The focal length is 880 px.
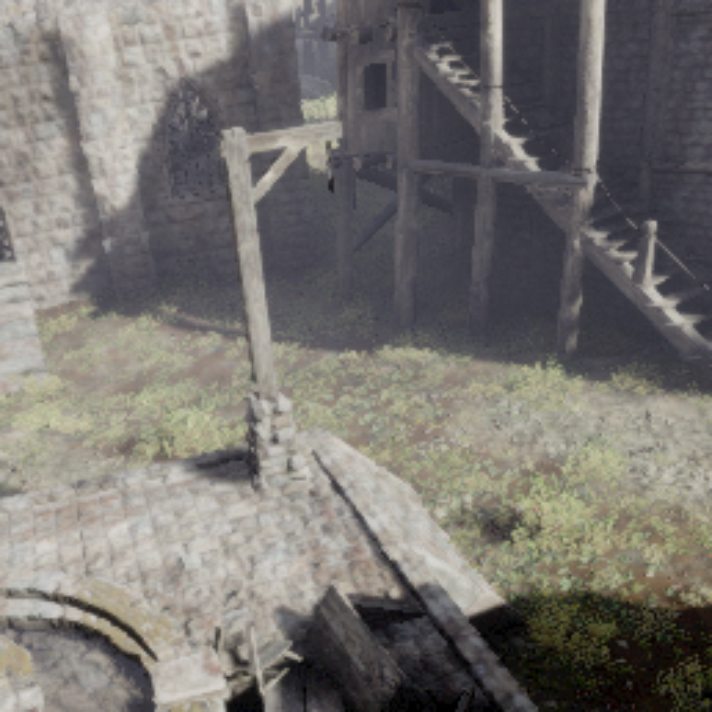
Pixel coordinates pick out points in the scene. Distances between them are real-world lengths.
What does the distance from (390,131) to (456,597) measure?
46.3 ft

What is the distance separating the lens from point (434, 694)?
28.0ft

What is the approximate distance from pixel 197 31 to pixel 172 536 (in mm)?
17897

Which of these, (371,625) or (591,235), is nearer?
(371,625)

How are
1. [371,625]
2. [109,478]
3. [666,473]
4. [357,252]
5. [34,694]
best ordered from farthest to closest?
[357,252]
[666,473]
[109,478]
[371,625]
[34,694]

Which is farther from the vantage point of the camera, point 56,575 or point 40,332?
point 40,332

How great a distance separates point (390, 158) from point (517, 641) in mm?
13689

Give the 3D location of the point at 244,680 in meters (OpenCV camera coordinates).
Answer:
(-1.18, 3.43, 8.83)

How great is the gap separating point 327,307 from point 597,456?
37.8 feet

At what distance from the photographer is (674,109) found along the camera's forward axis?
780 inches

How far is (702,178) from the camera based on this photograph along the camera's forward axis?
19666mm

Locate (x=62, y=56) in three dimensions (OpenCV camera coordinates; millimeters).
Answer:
(-7970, -7813, 24514)

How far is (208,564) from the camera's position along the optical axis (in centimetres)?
1093

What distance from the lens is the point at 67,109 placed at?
81.8ft

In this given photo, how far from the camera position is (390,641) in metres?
9.31

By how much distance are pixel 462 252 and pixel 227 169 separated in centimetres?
1380

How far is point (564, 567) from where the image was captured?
13.0m

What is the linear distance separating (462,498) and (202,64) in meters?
16.2

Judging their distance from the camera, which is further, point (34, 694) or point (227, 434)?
point (227, 434)

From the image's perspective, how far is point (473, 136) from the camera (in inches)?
923

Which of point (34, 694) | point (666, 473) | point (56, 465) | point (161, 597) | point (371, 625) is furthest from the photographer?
point (56, 465)

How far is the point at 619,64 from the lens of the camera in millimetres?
20400

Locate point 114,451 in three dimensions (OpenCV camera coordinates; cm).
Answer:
(-498, 199, 1762)
